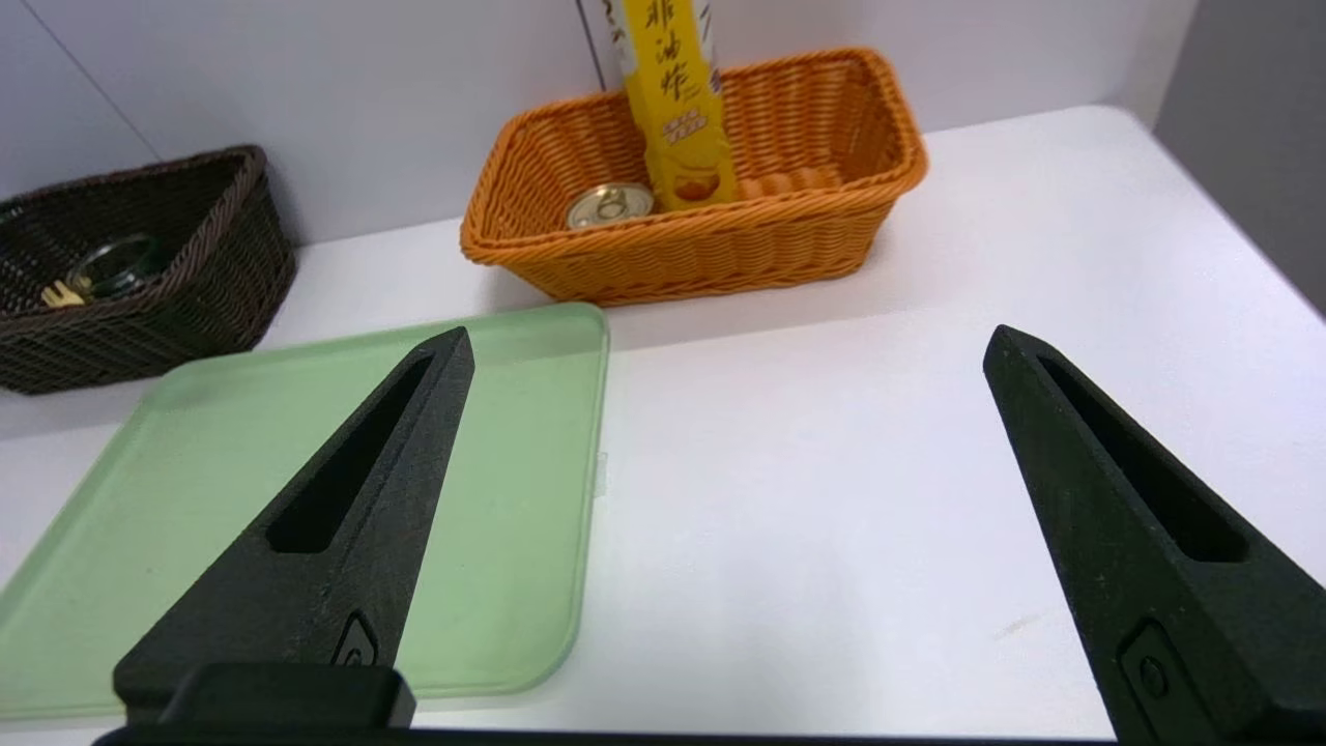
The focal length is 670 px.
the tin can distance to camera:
20.5 inches
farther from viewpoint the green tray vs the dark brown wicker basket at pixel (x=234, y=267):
the dark brown wicker basket
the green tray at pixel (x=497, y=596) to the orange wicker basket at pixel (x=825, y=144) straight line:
15.9 inches
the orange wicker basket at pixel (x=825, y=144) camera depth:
20.6 inches
